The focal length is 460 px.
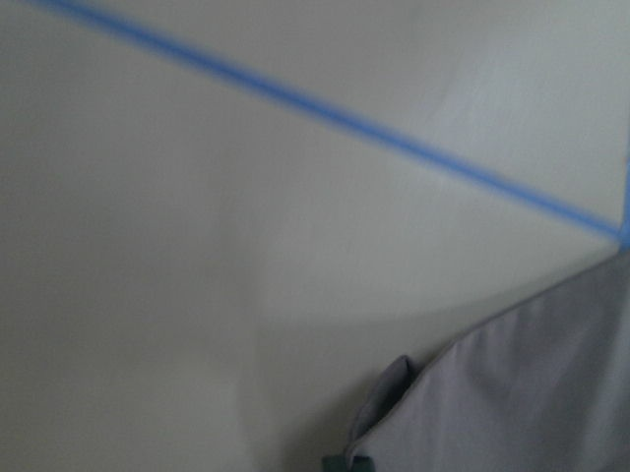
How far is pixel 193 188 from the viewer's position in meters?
0.242

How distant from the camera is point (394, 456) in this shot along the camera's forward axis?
9.03 inches

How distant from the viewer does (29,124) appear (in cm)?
22.9

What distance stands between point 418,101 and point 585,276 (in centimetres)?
15.3

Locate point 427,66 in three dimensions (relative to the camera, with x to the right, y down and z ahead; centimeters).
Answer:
(7.2, -11.1, 29.4)

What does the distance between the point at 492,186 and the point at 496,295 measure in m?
0.069

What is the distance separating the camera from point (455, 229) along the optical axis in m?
0.275

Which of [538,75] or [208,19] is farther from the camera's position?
[538,75]

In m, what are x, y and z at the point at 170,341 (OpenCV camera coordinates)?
(-0.071, 0.050, 0.223)

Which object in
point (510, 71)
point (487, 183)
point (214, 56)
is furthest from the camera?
point (510, 71)

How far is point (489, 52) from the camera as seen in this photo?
0.311m

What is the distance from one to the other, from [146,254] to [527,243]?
0.225m

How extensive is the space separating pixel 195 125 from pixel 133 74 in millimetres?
43

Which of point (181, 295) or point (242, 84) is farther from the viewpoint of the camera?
point (242, 84)

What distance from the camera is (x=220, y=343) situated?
0.749 feet

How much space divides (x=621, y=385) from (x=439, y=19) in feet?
0.849

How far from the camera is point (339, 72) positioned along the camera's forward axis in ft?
0.904

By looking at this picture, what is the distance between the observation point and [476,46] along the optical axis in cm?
30.9

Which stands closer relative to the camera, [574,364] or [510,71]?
[574,364]

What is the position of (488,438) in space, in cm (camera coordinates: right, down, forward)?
(9.7, 11.2, 25.6)

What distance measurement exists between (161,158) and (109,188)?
0.030m

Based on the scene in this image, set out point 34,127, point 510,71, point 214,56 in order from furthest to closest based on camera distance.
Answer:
point 510,71, point 214,56, point 34,127

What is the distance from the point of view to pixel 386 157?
0.893ft
